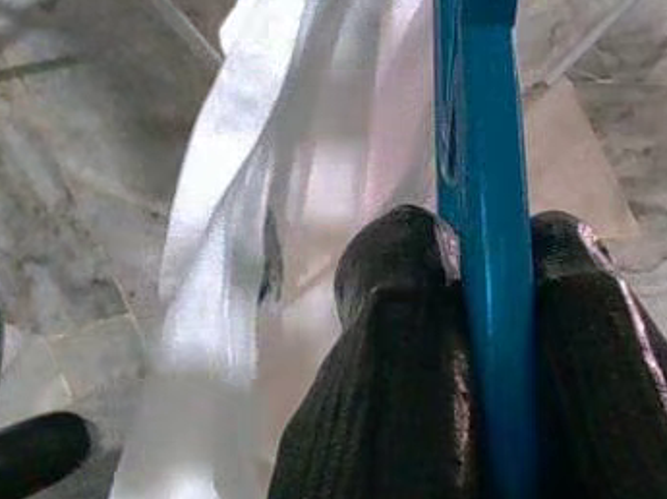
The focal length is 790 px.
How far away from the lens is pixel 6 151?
0.947m

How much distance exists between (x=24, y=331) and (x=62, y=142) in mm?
245

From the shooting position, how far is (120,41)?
106.2 centimetres

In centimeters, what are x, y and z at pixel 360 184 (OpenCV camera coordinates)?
(0.6, -1.4, 17.2)

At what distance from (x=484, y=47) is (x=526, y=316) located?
0.097 feet

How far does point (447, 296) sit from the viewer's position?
0.238 ft

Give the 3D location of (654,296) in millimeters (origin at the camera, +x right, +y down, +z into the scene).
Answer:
(436, 65, 1024)

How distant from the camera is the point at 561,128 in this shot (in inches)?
45.39

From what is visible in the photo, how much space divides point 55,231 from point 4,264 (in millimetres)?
62

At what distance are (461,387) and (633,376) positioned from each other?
1.4 centimetres

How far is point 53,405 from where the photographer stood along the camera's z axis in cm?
81.1

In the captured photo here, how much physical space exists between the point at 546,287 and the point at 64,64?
3.435ft

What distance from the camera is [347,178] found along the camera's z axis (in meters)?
0.174

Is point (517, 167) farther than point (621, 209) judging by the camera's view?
No

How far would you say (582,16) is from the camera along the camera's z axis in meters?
1.303

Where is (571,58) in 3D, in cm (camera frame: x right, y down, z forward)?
(36.6, -29.3, 116.2)

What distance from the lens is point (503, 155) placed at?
7.5 centimetres

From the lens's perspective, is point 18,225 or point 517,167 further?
point 18,225

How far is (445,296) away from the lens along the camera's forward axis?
72 millimetres
